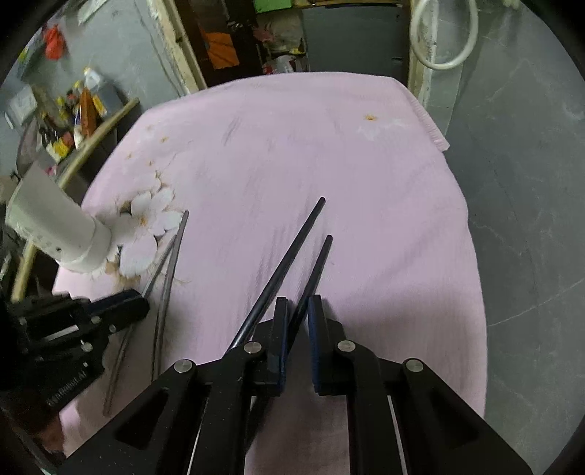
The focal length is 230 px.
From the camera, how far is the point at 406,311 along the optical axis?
0.370 feet

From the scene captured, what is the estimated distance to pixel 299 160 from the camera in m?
0.181

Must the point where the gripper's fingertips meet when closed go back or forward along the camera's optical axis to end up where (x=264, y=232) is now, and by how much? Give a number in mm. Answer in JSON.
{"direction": "forward", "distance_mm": 24}

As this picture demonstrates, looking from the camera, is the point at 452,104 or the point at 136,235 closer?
the point at 136,235

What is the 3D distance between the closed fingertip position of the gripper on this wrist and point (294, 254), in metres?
0.034

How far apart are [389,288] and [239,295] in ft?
0.296

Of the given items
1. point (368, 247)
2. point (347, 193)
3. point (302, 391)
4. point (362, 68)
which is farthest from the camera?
point (362, 68)

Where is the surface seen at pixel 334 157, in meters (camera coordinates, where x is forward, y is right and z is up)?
(0.177, 0.033, 0.075)

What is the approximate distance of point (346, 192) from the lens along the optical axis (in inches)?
6.22

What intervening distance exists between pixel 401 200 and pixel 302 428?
0.160 m

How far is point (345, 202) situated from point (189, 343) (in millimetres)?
142

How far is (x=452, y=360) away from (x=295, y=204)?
0.482 feet

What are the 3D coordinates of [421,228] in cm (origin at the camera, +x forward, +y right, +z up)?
(13.4, 8.5, 1.3)

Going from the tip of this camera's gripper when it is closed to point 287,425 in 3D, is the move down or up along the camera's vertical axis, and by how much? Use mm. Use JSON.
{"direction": "down", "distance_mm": 60}

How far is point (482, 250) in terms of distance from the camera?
42.7 cm

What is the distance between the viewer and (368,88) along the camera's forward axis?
0.772 ft

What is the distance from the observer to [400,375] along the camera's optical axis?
0.204 feet

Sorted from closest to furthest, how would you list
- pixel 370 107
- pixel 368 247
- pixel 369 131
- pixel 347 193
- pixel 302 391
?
pixel 302 391
pixel 368 247
pixel 347 193
pixel 369 131
pixel 370 107

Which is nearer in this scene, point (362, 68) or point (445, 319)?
point (445, 319)

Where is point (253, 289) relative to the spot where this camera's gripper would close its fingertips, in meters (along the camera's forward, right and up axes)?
(0.006, -0.027, 0.011)

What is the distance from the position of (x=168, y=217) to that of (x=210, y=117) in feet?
0.530

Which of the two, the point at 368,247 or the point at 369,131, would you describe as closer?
the point at 368,247

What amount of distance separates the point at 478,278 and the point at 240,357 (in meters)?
0.147

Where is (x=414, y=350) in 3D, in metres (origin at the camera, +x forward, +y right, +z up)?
(0.102, 0.065, -0.057)

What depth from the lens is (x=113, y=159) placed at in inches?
10.15

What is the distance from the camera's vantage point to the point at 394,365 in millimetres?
68

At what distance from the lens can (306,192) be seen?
0.163 m
